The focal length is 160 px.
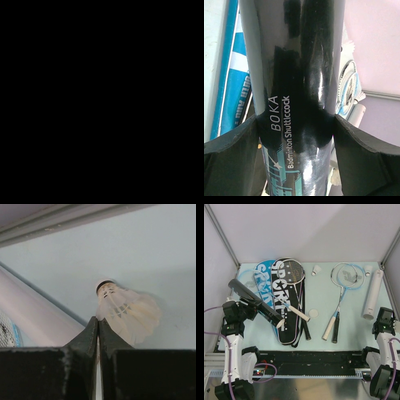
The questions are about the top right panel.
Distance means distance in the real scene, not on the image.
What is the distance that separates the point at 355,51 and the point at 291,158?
743 millimetres

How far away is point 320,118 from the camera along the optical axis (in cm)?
11.3

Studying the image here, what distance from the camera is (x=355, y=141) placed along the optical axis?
8.6 centimetres

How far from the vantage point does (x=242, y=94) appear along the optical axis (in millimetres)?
280

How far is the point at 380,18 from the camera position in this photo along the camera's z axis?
57.2 cm

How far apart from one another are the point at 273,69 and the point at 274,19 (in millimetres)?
26

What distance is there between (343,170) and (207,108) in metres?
0.227

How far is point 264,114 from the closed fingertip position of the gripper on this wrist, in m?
0.045

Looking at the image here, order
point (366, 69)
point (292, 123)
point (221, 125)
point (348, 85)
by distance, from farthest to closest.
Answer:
point (366, 69)
point (348, 85)
point (221, 125)
point (292, 123)

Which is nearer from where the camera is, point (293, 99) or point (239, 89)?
point (293, 99)

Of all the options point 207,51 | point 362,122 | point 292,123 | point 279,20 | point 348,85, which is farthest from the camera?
point 362,122

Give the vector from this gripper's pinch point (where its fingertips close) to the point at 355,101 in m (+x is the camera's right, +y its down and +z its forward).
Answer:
(0.305, 0.001, 0.755)

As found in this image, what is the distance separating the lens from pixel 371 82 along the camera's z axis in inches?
37.19

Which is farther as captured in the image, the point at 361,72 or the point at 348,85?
the point at 361,72

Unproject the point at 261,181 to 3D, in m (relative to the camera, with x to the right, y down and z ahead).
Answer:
(-0.083, 0.171, 0.323)

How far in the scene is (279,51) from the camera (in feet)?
0.291

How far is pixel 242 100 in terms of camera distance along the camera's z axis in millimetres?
281

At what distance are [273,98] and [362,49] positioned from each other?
735 millimetres

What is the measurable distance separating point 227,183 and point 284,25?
0.269ft

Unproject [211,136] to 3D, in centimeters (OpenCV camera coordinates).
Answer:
(-14.5, 6.2, 25.2)

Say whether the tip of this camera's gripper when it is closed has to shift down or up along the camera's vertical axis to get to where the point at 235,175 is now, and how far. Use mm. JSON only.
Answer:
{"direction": "down", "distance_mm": 20}

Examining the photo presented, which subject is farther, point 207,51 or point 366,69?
point 366,69

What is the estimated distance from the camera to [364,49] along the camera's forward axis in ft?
2.392

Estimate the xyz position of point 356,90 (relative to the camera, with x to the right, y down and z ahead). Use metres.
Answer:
(0.319, -0.046, 0.929)

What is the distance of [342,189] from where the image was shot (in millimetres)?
108

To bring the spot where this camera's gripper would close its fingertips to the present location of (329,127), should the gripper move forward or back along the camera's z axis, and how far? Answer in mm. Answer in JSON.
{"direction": "back", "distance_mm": 25}
